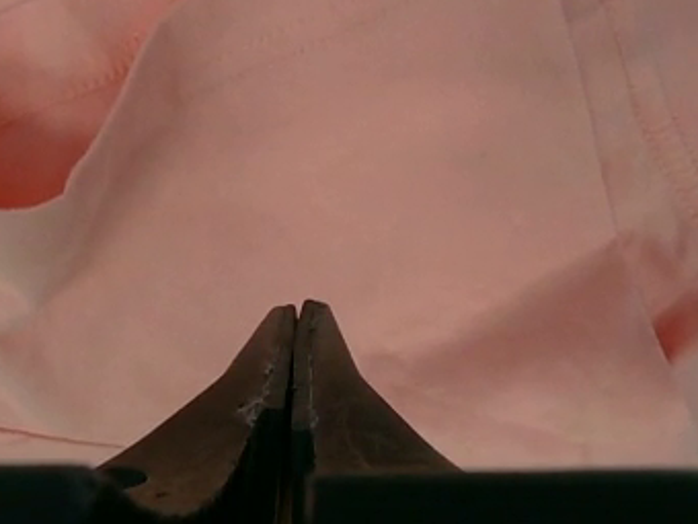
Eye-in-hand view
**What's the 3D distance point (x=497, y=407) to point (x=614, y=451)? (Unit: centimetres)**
3.8 centimetres

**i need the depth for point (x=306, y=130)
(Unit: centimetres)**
20.3 centimetres

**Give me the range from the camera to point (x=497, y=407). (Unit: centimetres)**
24.5 centimetres

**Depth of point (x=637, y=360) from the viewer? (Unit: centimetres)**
23.8 centimetres

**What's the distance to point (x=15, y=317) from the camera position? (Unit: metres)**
0.226 metres

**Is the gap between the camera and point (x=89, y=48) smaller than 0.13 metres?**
No

